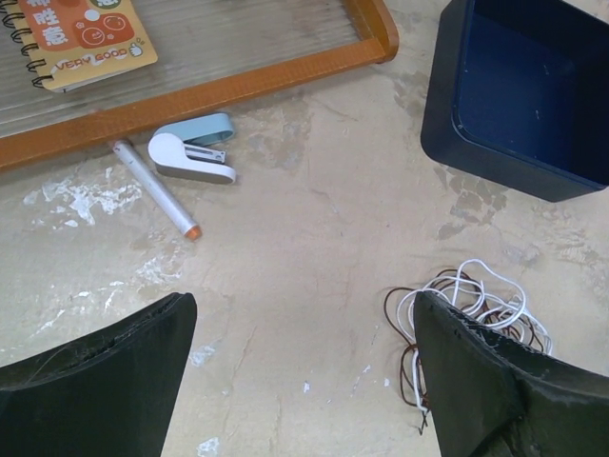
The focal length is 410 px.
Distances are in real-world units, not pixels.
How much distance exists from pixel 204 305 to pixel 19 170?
0.17m

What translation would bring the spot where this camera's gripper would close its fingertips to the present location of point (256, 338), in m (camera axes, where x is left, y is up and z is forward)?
(0.037, -0.061, 0.179)

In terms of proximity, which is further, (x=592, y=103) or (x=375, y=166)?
(x=592, y=103)

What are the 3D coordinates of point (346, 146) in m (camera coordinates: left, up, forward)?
(-0.039, 0.075, 0.375)

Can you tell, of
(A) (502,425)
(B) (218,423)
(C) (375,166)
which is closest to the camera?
(A) (502,425)

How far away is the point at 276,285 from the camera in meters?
0.34

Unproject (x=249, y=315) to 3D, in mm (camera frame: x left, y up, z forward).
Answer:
(43, -70, 329)

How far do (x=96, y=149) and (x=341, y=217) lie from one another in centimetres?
20.3

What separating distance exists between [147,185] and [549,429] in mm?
307

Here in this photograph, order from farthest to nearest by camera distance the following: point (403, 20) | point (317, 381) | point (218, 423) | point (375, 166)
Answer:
point (403, 20) > point (375, 166) > point (317, 381) > point (218, 423)

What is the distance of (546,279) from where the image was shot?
40.6 centimetres

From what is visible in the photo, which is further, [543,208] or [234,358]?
[543,208]

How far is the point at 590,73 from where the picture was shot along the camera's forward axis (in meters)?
0.44

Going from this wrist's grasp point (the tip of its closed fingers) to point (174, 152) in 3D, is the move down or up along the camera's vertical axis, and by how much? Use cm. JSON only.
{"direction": "up", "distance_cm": 8.2}

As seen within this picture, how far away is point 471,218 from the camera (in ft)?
1.30

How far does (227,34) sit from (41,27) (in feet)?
0.44

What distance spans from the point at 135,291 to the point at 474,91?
1.230ft

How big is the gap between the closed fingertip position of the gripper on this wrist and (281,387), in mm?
204

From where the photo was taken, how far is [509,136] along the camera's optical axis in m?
0.42

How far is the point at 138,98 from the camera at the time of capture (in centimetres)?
31.9

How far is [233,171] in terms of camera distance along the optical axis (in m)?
0.32

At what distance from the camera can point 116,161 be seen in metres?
0.32

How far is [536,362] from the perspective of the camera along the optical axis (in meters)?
0.08

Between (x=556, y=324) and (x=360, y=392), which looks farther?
(x=556, y=324)

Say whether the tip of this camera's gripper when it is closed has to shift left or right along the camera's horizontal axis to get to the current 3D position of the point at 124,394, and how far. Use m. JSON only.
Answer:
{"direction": "left", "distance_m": 0.041}

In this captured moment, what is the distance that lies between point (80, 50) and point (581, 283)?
50.5cm

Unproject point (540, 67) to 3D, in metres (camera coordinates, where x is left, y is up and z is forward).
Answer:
(-0.268, 0.183, 0.449)
